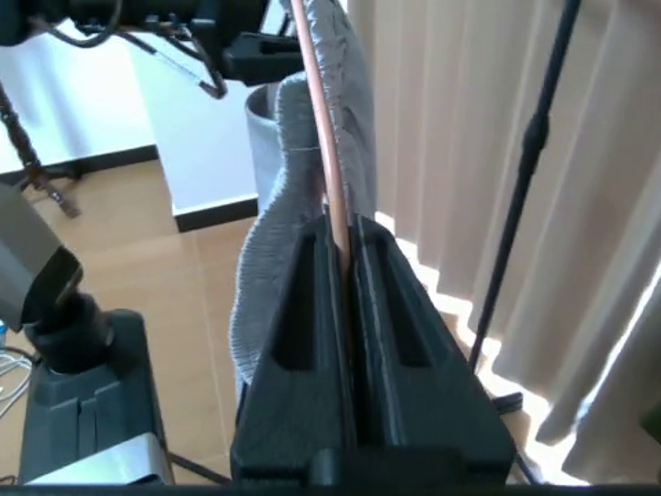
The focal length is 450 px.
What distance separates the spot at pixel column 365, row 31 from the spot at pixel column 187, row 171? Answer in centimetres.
approximately 92.4 cm

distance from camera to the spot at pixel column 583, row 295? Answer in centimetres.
approximately 87.1 cm

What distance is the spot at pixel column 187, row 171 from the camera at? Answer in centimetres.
approximately 181.4 cm

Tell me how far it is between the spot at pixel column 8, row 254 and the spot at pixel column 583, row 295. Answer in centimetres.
approximately 92.0 cm

